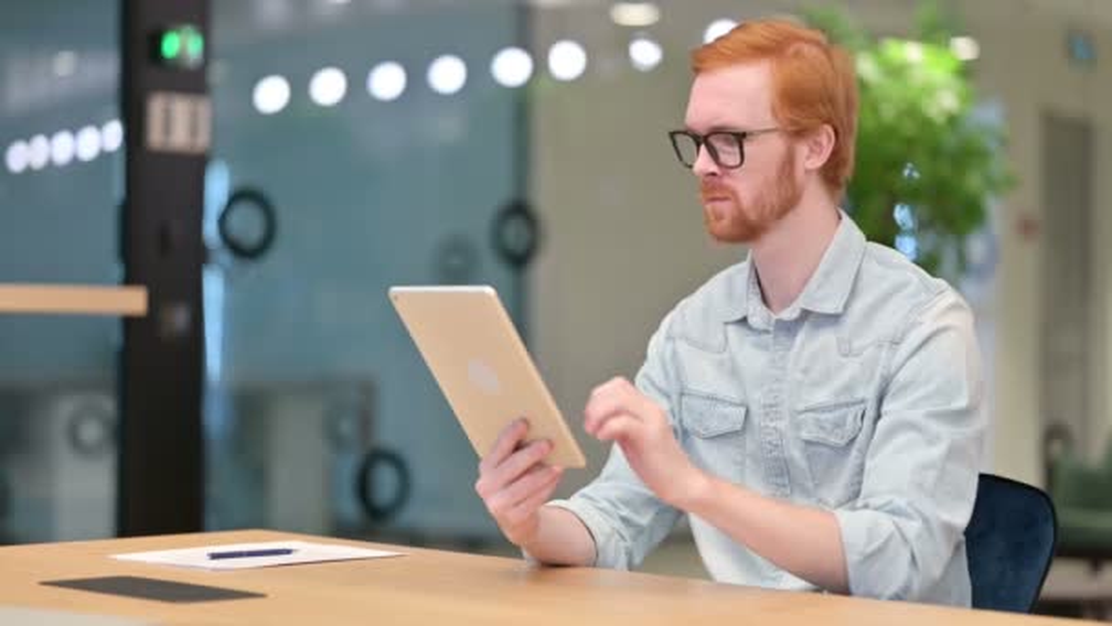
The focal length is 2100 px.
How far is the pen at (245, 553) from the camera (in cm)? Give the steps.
Edges: (207, 556), (294, 550)
Real size across the view ≈ 10.7 cm
Size in the image = √((294 - 207)² + (556 - 550)²) = 87 px
Distance from the camera = focal length · real size / size in the image = 2100 · 10.7 / 87 = 258.3 cm
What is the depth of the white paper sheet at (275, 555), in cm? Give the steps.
Edges: (115, 558), (401, 553)
Real size across the view ≈ 34.8 cm
Size in the image = √((401 - 115)² + (558 - 553)²) = 286 px
Distance from the camera = focal length · real size / size in the image = 2100 · 34.8 / 286 = 255.5 cm
